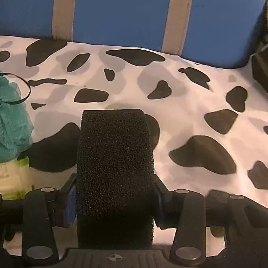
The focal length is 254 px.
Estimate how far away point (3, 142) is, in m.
0.242
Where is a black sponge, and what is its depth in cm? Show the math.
Position in the image: (115, 172)
Edge pixels: (76, 179), (153, 179)
Apparent span = 153 - 76 = 77 px
Actual span ≈ 3.6 cm
Distance = focal length × actual span / apparent span = 254 × 3.6 / 77 = 11.9 cm
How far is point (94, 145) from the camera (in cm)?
12.6
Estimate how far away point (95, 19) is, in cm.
46.2
